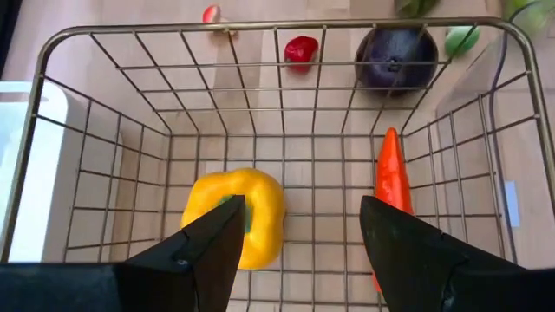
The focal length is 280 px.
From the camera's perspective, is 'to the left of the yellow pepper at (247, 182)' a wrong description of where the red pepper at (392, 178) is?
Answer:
yes
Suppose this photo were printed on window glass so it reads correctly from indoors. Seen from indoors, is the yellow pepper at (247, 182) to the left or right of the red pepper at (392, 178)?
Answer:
left
